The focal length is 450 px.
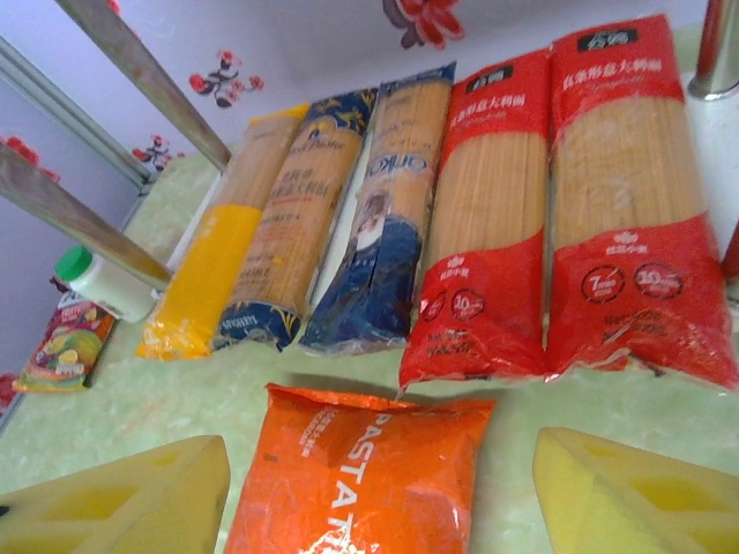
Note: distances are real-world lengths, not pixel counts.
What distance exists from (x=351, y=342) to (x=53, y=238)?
0.664 m

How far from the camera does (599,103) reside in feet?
0.974

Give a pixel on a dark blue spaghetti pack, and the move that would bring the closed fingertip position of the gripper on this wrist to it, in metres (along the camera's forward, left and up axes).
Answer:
[289, 231], offset (0.271, 0.069, 0.074)

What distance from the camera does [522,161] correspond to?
0.300m

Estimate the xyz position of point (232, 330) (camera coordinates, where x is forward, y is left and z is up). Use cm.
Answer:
(34.2, 10.7, -4.0)

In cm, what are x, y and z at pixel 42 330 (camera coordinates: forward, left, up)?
(69.3, 51.5, -8.2)

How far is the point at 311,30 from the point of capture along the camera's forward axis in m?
0.525

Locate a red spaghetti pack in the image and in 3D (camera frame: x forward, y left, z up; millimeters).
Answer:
(491, 219), at (279, -74, 36)

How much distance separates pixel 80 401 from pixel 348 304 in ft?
1.387

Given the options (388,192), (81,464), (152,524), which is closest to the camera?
(152,524)

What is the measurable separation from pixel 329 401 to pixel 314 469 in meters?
0.065

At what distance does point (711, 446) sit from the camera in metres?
0.251

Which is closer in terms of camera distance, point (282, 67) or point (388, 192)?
point (388, 192)

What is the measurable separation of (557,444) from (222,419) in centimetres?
38.8

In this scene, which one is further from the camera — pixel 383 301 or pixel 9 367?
pixel 9 367

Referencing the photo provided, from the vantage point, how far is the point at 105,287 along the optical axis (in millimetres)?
507

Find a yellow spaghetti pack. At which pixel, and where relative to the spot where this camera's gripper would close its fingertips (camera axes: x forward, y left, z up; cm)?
(214, 271), offset (29.4, 13.8, 4.2)

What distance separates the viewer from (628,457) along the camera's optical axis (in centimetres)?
7.5

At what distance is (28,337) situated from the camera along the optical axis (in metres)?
0.675

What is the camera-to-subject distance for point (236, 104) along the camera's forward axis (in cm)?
64.7
